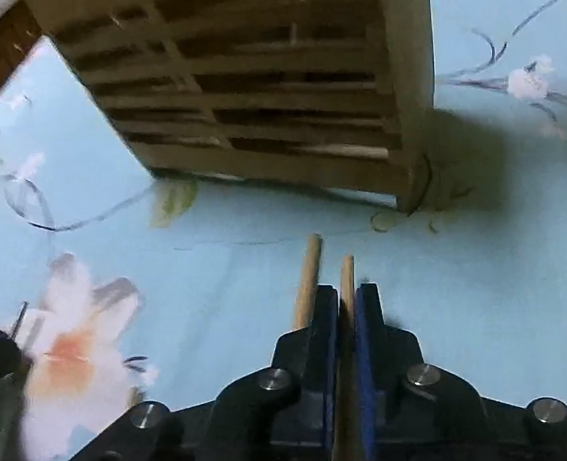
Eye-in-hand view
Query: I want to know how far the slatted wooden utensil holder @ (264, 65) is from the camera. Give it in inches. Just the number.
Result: 5
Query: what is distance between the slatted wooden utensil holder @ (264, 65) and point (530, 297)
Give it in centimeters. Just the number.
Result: 11
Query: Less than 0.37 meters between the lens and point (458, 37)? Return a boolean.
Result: true
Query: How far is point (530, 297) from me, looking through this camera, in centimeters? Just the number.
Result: 11
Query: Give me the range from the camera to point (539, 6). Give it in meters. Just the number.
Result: 0.19
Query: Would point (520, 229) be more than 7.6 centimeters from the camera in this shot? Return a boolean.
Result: true
